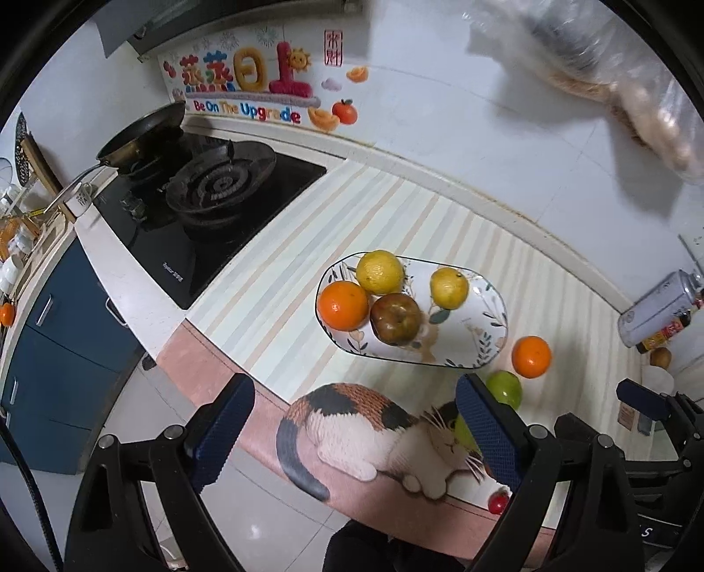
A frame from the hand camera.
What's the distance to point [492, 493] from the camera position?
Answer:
263 millimeters
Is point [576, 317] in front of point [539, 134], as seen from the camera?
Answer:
no
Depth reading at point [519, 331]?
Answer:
377 millimeters
